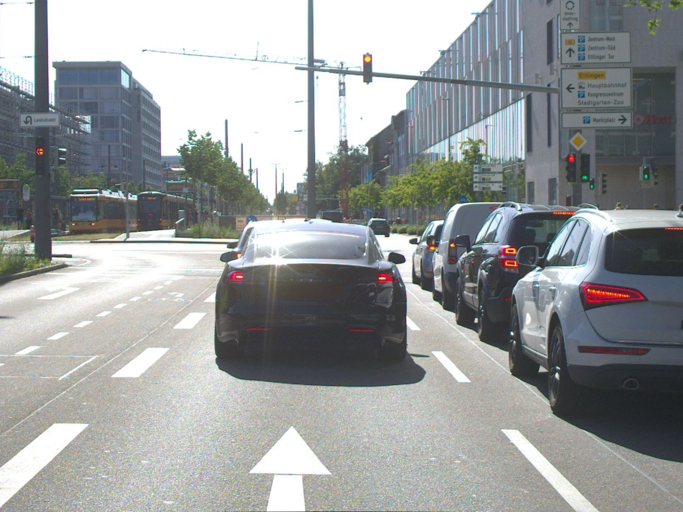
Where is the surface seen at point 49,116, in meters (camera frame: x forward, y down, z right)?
(41.70, -3.97, -8.34)

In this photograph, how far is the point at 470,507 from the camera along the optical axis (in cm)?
770

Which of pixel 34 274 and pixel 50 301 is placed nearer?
pixel 50 301

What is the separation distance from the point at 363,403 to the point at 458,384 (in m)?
1.77

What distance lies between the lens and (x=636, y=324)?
10687 mm

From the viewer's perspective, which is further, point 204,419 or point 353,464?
point 204,419

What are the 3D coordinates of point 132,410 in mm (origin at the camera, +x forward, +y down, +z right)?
(11195, 1176, -1596)

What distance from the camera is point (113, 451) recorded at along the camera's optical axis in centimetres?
928

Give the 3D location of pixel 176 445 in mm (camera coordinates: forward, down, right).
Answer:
(9569, 1231, -1083)

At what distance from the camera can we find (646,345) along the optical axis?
34.8 feet

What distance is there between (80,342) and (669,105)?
2620 inches

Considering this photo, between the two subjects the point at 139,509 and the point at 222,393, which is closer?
the point at 139,509

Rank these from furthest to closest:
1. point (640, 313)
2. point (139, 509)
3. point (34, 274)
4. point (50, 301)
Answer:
point (34, 274)
point (50, 301)
point (640, 313)
point (139, 509)

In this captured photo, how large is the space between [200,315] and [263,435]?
11656 mm

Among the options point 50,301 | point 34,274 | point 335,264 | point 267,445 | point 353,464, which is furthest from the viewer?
point 34,274

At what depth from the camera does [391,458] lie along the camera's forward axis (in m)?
9.36

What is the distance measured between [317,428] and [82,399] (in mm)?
2311

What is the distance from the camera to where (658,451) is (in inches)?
383

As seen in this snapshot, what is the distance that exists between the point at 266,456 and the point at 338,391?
351cm

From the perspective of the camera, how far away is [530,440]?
1009 centimetres

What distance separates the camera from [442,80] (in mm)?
42151

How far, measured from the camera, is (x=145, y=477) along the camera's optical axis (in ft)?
27.6

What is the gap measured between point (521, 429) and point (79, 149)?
32841 millimetres
